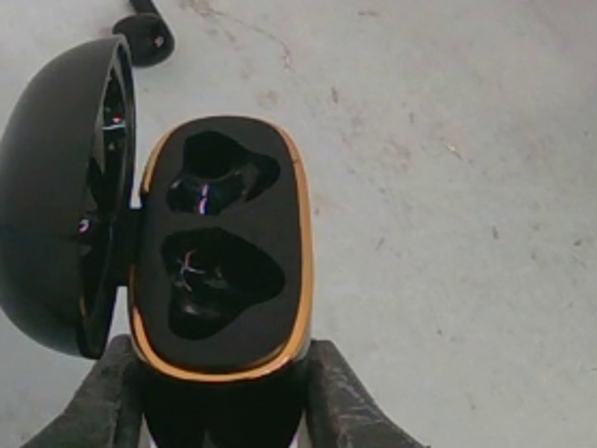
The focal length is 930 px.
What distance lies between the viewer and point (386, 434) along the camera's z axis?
104 mm

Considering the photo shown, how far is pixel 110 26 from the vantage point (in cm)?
27.5

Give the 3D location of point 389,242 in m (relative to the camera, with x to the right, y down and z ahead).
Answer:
(0.025, 0.005, 0.260)

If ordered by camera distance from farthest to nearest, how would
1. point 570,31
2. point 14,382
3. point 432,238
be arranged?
point 570,31
point 432,238
point 14,382

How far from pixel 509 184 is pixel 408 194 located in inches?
1.32

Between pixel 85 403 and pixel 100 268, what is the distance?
1.8 centimetres

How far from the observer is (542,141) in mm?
293

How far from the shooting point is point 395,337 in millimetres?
246

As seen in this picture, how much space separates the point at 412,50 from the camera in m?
0.299

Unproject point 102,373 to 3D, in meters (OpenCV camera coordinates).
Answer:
(-0.027, 0.021, 0.125)

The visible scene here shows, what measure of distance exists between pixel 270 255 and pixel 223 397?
0.019m

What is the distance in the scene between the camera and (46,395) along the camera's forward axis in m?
0.215

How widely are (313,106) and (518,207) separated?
0.067 m

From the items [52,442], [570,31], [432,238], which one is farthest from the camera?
[570,31]

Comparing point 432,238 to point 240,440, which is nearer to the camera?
point 240,440

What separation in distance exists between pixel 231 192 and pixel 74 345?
0.033m

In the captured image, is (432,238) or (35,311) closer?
(35,311)

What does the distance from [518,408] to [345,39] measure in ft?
0.410

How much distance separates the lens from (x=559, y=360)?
25.4 centimetres

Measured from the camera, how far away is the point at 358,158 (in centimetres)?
27.3

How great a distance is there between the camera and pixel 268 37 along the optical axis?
0.944 ft

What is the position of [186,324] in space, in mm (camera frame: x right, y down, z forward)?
(-13, 12, 110)

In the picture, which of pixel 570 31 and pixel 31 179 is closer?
pixel 31 179
